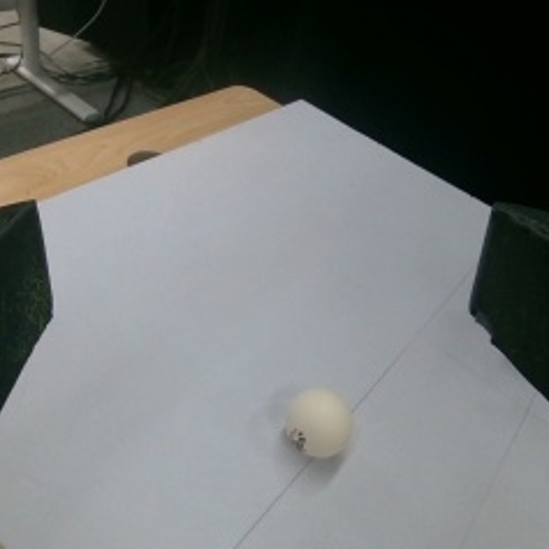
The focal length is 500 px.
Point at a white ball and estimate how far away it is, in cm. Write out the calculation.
Pixel: (320, 413)
Opposite edges: (295, 399), (344, 448)
Span in pixels = sqrt((344 - 295)^2 + (448 - 399)^2) = 69 px
True span ≈ 3.9 cm
Distance from the camera = focal length * true span / span in pixels = 500 * 3.9 / 69 = 28.3 cm
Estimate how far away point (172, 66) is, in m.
1.82
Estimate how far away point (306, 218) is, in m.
0.49
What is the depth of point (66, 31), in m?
1.93
